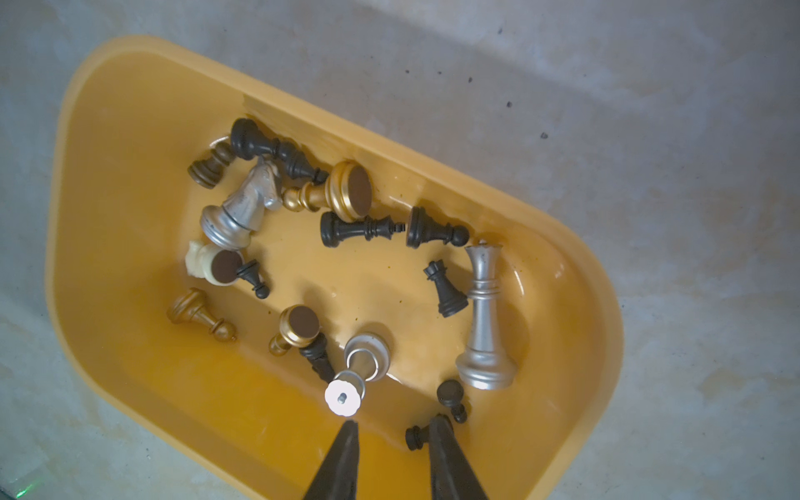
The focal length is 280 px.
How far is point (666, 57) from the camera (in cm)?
12.8
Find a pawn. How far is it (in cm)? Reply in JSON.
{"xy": [426, 230], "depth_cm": 14.9}
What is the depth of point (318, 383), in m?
0.191
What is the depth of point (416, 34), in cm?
14.8
